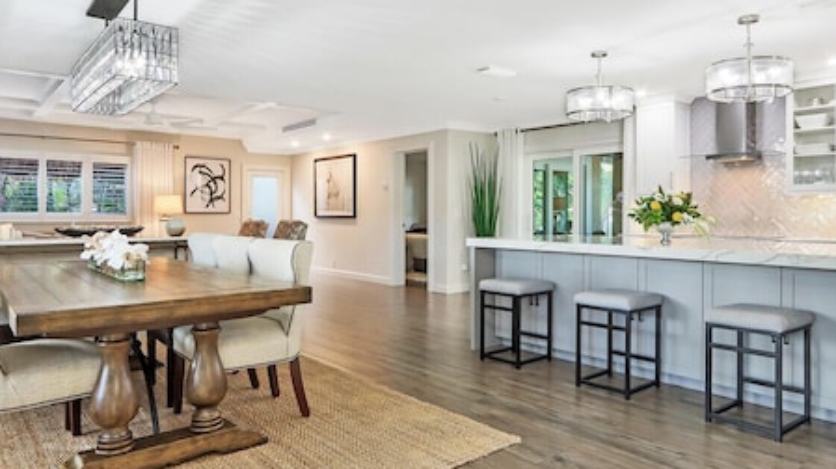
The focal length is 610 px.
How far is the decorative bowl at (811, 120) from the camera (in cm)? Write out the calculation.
Edge pixels: (793, 121), (834, 120)
True size ≈ 37.4 cm
Size in the image = √((834 − 793)² + (121 − 120)²) = 41 px
Distance from the camera = focal length × true size / size in the image = 610 × 37.4 / 41 = 556.4 cm
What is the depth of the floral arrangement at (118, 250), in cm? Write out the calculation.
Edge pixels: (83, 245), (148, 257)
True size ≈ 36.1 cm
Size in the image = √((148 − 83)² + (257 − 245)²) = 66 px
Distance from the camera = focal length × true size / size in the image = 610 × 36.1 / 66 = 333.7 cm
